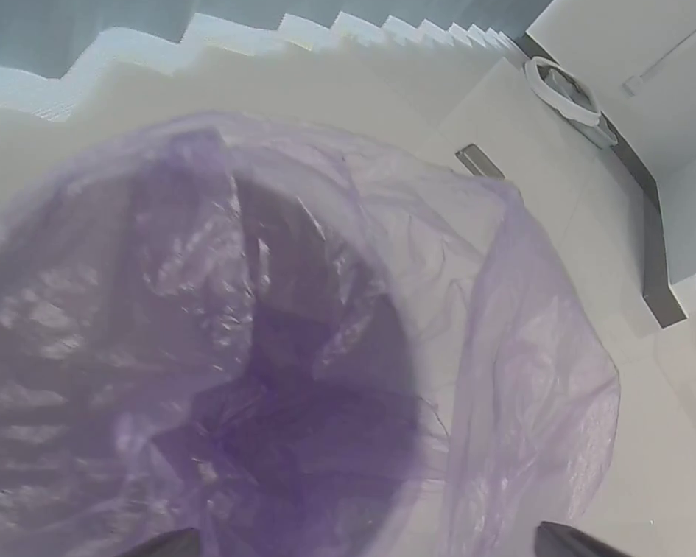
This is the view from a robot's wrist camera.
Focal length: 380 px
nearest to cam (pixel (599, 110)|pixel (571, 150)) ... pixel (571, 150)
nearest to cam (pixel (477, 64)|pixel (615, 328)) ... pixel (615, 328)
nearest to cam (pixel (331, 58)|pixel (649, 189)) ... pixel (331, 58)
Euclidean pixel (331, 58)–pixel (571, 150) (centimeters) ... 94
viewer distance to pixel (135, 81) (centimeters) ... 57
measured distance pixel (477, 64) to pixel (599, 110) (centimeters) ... 75
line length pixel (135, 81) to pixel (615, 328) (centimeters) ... 113
